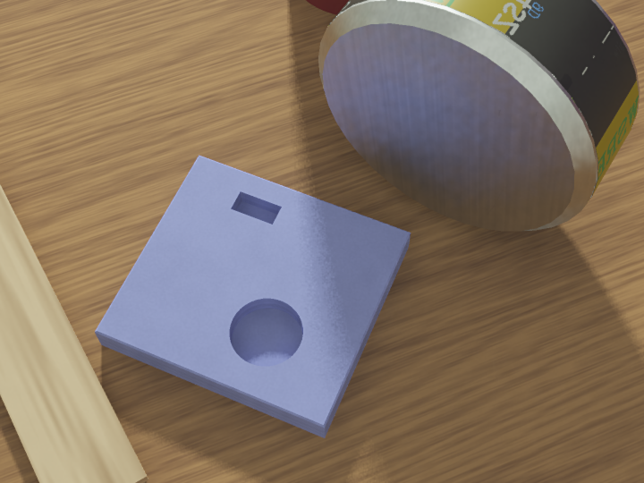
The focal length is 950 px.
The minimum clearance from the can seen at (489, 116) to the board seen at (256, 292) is 13 mm.
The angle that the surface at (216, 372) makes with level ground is 0°.
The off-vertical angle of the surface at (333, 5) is 12°.
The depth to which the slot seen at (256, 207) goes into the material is 6 mm.
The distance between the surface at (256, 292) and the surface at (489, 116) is 83 mm.
